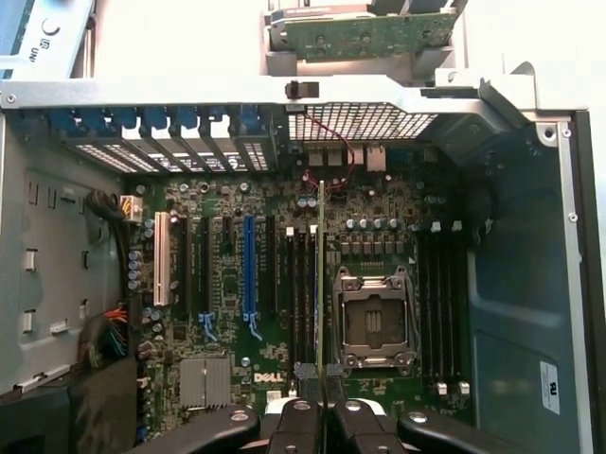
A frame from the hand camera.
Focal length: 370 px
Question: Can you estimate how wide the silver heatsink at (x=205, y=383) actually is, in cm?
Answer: I'd say 4.5 centimetres.

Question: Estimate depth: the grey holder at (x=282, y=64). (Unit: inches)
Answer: 14.3 inches from the camera.

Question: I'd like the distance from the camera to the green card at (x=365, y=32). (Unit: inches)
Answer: The depth is 12.9 inches.

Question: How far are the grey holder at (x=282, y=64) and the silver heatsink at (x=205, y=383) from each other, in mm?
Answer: Estimated: 311 millimetres.

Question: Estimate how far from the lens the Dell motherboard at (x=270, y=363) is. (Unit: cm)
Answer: I'd say 34.8 centimetres.

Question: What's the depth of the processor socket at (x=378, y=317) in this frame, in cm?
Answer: The camera is 35.2 centimetres from the processor socket at (x=378, y=317).

